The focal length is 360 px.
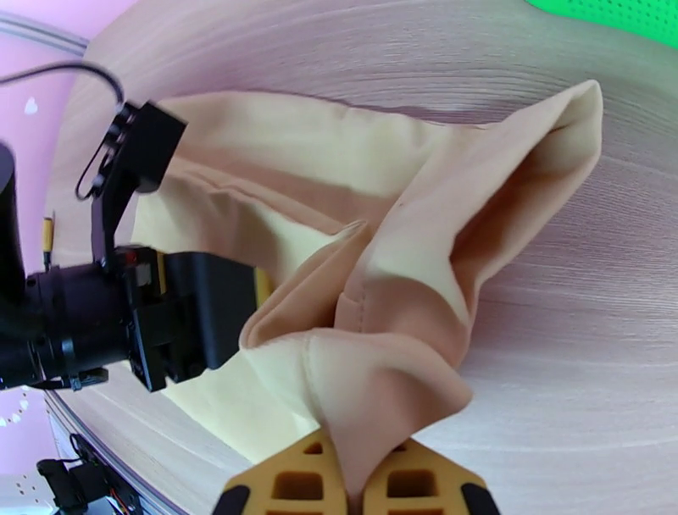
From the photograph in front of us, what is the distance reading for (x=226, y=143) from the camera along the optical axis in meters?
0.261

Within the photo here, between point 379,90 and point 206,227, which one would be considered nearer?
point 379,90

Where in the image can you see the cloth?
(408, 338)

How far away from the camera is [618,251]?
15.8 centimetres

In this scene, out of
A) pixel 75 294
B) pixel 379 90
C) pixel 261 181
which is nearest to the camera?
pixel 75 294

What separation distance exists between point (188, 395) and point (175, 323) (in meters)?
0.154

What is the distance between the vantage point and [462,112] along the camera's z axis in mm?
193

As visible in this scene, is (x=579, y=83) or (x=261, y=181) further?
(x=261, y=181)

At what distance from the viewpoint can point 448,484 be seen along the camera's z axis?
61 mm

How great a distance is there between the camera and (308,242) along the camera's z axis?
0.718ft

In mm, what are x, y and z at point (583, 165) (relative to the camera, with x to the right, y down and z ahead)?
(123, -54, 153)

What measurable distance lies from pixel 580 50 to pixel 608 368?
20.0cm

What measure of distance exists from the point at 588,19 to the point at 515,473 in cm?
30.1

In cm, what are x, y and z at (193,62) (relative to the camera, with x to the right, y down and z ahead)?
(-16.0, -20.6, 28.5)

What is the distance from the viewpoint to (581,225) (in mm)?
167

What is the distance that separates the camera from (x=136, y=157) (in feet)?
0.506

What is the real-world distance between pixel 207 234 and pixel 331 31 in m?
0.184

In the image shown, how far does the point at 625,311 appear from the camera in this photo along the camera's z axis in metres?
0.155
